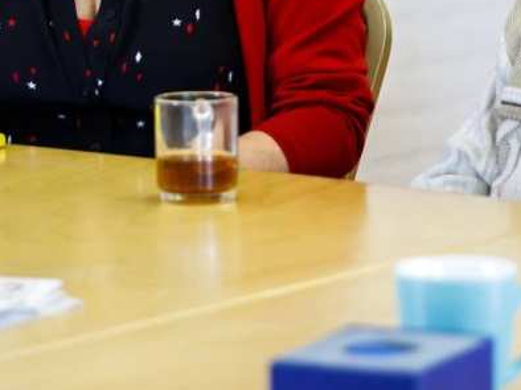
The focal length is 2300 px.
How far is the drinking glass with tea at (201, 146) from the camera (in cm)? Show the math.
Edges: (196, 91), (196, 201)
True size ≈ 10.7 cm
Size in the image = 201 − 91 = 110 px
Distance from the camera = focal length × true size / size in the image = 2300 × 10.7 / 110 = 223.7 cm
